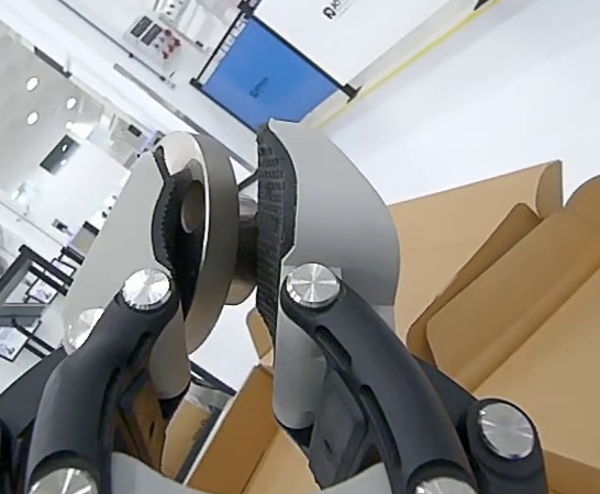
How much farther off is the point at <199, 470> than the point at <518, 312>, in meters?
0.25

How much farther off is the point at <396, 36> than the point at <503, 149>, in meters?
1.61

How much farther off is the point at <323, 66> than the point at <537, 422>, in meters?
3.79

Estimate the distance between the camera and the point at <397, 154>. Give it in meters.
2.68

The point at <199, 470> is how far from the point at <396, 36>, in meters?
3.34

